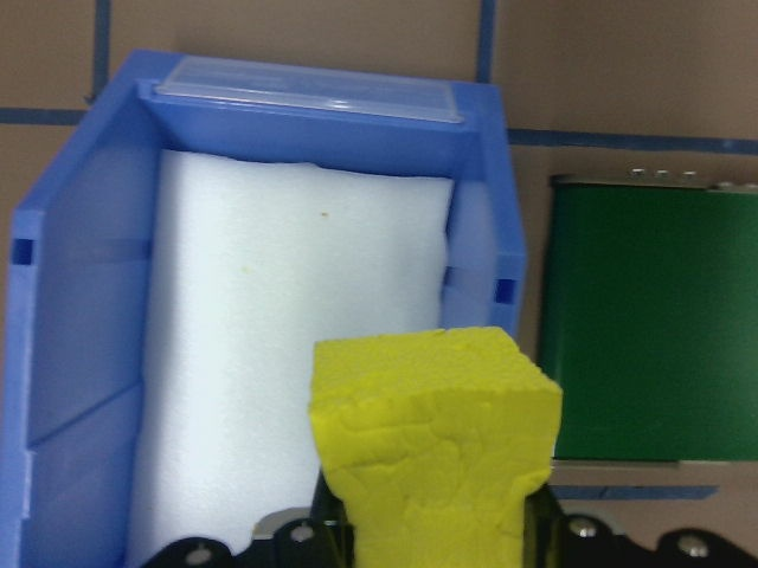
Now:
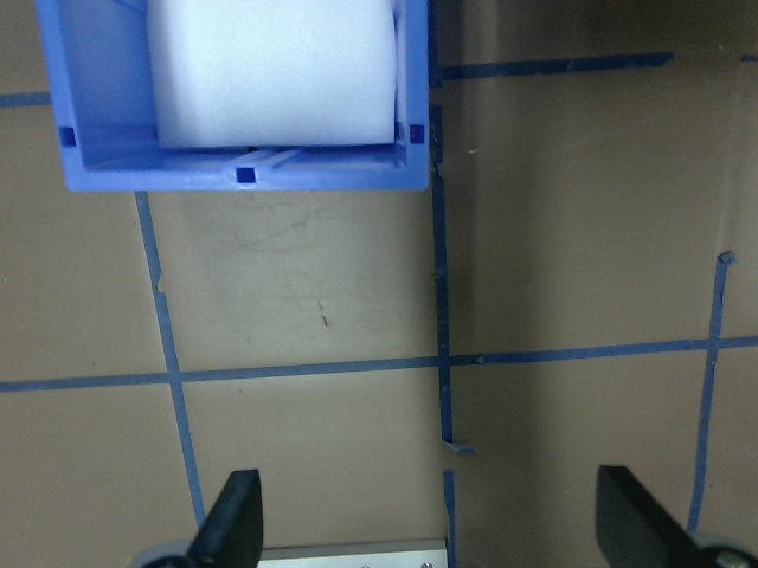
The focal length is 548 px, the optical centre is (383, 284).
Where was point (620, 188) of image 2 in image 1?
out of view
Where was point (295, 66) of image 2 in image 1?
[304, 500]
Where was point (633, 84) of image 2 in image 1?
[677, 517]
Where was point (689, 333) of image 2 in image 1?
out of view
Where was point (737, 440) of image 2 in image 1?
out of view
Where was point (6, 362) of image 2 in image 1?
out of view
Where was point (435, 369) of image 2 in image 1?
out of view
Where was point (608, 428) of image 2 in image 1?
out of view
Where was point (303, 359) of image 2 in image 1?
out of view
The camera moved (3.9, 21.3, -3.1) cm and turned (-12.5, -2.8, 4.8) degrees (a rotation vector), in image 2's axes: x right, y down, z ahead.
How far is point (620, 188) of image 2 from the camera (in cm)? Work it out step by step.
Match in image 1: out of view, so can't triangulate
Depth ≈ 44.5 cm
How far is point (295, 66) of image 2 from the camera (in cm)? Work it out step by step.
Match in image 1: (304, 500)
Lens distortion: small
Without the rotation = (304, 500) rotated by (12.5, 2.8, -4.8) degrees = (347, 375)
Parallax in y = 375 - 66 = 309 px
Pixels from centre = 375 - 284 = 91 px
Depth = (focal length × move down - pixels from centre × move ahead) / parallax = (548 × 21.3 - 91 × (-3.1)) / 309 = (11672.4 - (-282.1)) / 309 = 11954.5 / 309 = 38.7 cm
